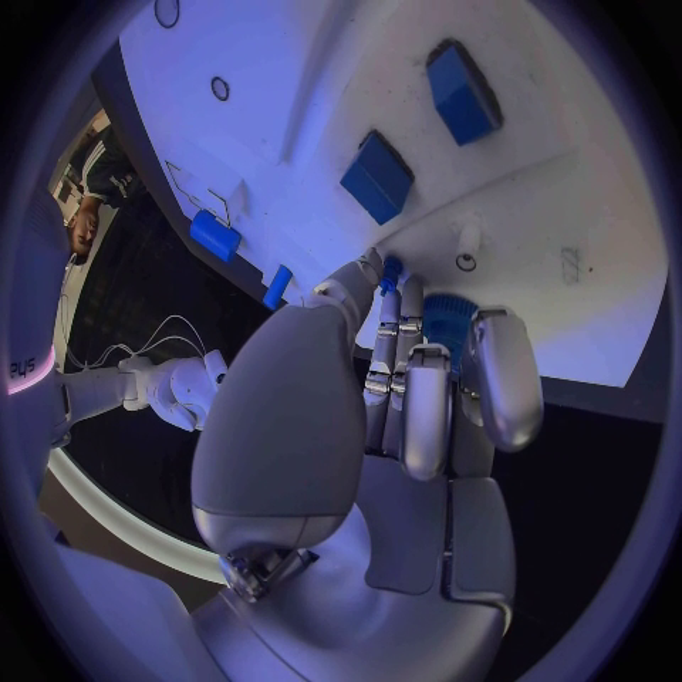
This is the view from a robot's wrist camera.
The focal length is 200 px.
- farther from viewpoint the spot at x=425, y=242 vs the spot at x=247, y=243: the spot at x=247, y=243
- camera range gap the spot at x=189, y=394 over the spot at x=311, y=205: 152 millimetres
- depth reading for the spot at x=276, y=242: 180 millimetres
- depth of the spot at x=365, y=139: 68 millimetres
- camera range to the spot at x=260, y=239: 188 millimetres
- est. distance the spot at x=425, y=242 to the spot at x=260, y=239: 168 millimetres
